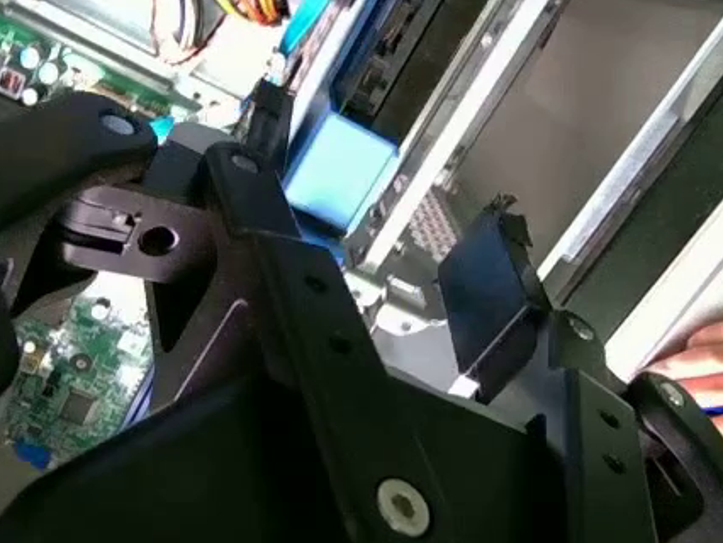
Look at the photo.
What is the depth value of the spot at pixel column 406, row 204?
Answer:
Maybe 184 mm.
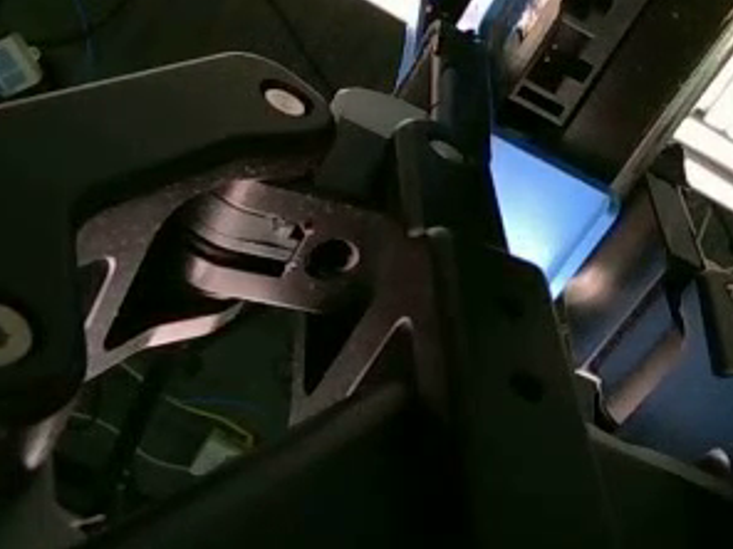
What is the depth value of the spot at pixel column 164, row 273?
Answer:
Maybe 109 mm.
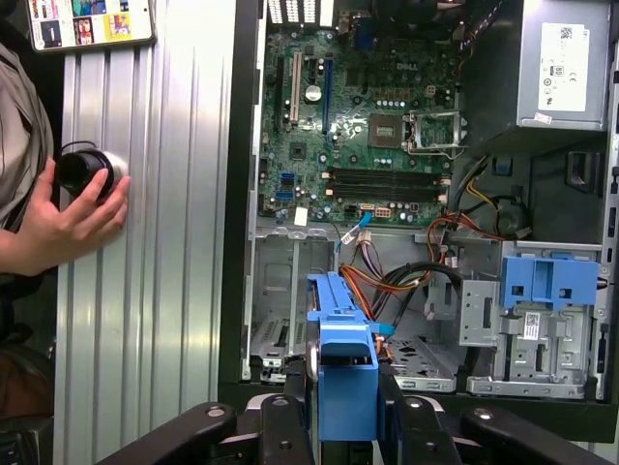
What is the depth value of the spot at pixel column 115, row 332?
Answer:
Maybe 513 mm.
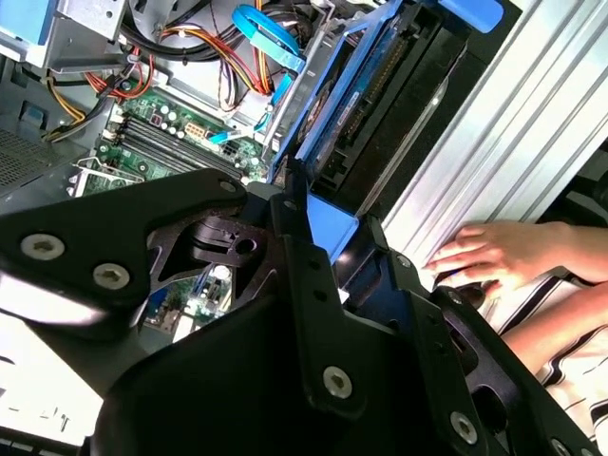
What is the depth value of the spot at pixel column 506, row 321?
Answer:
Maybe 564 mm.
